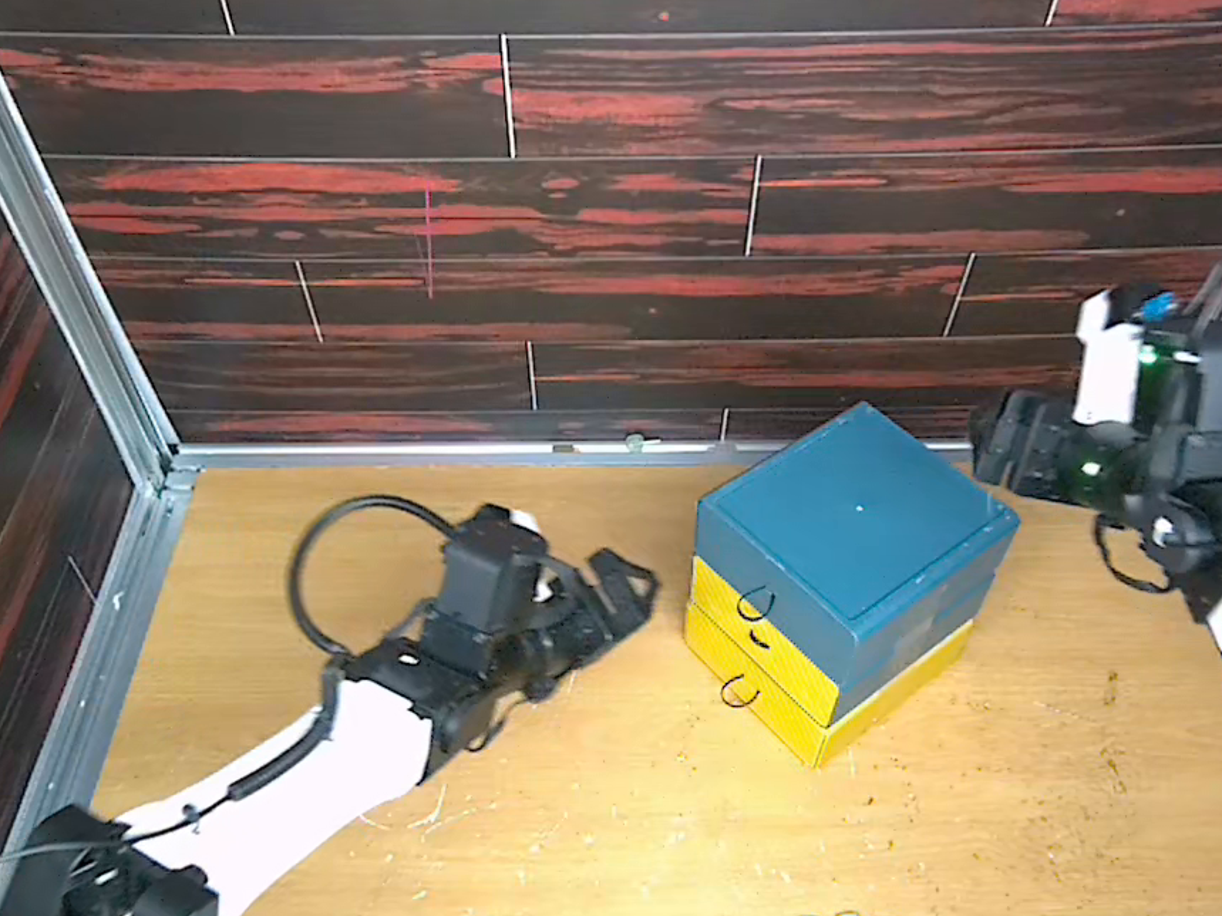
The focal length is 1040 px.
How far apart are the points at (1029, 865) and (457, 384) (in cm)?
76.7
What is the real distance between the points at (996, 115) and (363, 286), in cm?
62.1
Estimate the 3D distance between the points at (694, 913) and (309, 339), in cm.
71.2
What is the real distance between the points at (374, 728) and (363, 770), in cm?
2.8
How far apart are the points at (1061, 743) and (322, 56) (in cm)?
91.2
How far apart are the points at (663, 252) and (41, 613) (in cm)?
71.8
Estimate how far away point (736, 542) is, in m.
0.858
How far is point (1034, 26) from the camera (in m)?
0.869
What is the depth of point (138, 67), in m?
0.896
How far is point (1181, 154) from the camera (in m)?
0.961
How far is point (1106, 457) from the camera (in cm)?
64.3
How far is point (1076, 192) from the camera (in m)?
0.981
